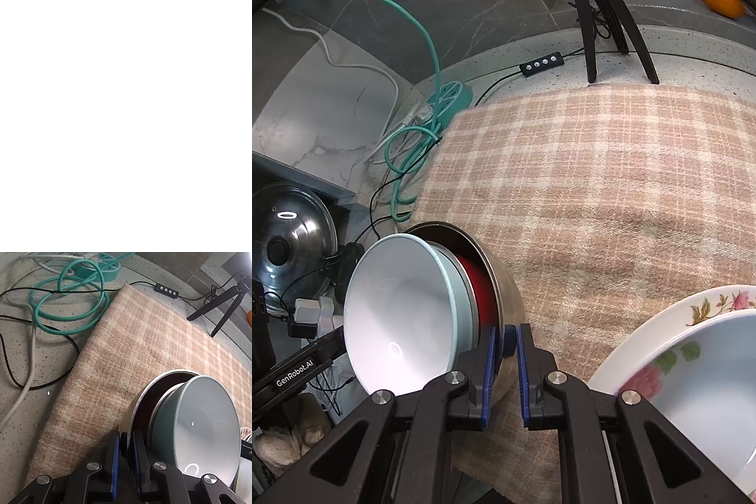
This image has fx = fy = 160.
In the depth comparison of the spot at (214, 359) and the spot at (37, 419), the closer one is the spot at (37, 419).
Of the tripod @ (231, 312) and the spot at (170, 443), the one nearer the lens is the spot at (170, 443).
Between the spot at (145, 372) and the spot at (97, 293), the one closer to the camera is the spot at (145, 372).
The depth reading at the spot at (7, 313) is twenty centimetres.
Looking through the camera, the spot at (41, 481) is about six centimetres away.
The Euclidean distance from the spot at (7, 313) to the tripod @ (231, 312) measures forty-eight centimetres.
